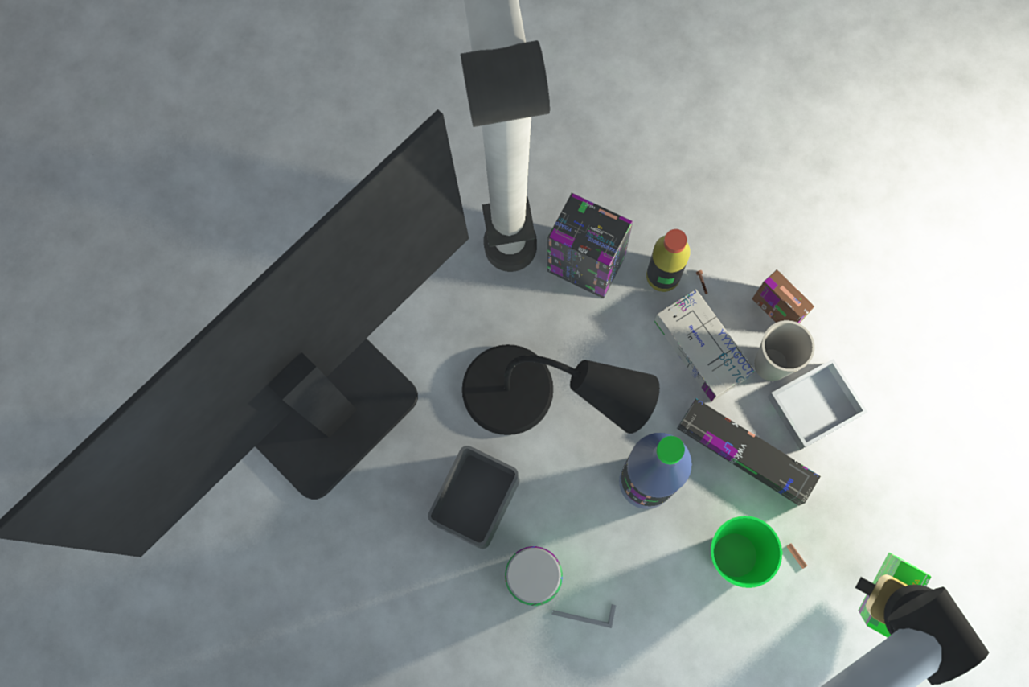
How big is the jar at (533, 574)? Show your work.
Actual span ≈ 7.1 cm
Edge pixels: (533, 546), (533, 605)
Span in pixels = 605 - 546 = 59 px
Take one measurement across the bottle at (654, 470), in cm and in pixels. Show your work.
Actual span ≈ 7.3 cm
Edge pixels: (628, 457), (682, 485)
Span in pixels = sqrt((682 - 628)^2 + (485 - 457)^2) = 61 px
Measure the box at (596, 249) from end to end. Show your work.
Actual span ≈ 10.9 cm
Edge pixels: (552, 228), (622, 261)
Span in pixels = sqrt((622 - 552)^2 + (261 - 228)^2) = 77 px
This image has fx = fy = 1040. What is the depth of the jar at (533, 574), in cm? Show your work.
Distance = focal length * actual span / span in pixels = 1040 * 7.1 / 59 = 125.2 cm
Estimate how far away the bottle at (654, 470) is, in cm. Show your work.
Distance = focal length * actual span / span in pixels = 1040 * 7.3 / 61 = 124.5 cm
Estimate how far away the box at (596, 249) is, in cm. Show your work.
Distance = focal length * actual span / span in pixels = 1040 * 10.9 / 77 = 147.2 cm
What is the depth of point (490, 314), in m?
1.518
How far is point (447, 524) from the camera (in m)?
1.441
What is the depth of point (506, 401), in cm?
146.6
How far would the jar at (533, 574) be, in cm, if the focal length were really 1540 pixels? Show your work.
Distance = focal length * actual span / span in pixels = 1540 * 7.1 / 59 = 185.3 cm
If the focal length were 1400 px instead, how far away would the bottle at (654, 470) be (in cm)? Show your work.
Distance = focal length * actual span / span in pixels = 1400 * 7.3 / 61 = 167.5 cm
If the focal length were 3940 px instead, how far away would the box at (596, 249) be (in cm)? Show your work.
Distance = focal length * actual span / span in pixels = 3940 * 10.9 / 77 = 557.7 cm
